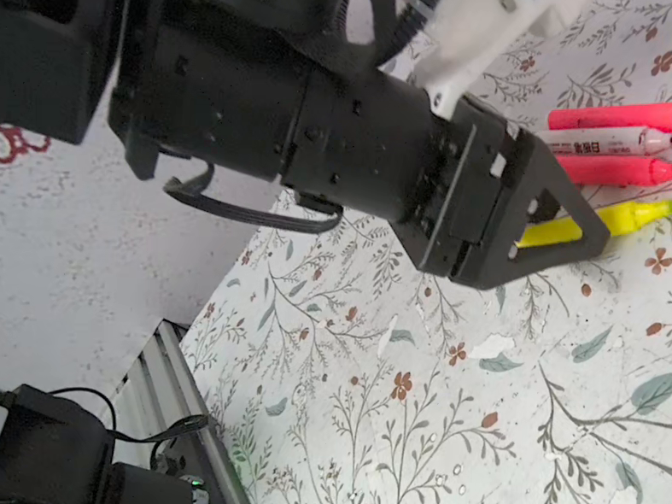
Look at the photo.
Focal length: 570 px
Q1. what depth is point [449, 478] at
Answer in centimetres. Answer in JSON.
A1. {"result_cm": 29.7}

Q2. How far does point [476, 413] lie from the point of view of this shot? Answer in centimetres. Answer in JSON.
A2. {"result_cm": 30.5}

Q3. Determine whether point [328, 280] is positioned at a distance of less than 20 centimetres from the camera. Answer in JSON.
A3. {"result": false}

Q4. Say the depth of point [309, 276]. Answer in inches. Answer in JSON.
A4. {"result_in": 21.2}

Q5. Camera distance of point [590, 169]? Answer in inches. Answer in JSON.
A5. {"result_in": 12.1}

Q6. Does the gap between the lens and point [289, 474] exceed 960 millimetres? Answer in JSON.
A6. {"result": false}

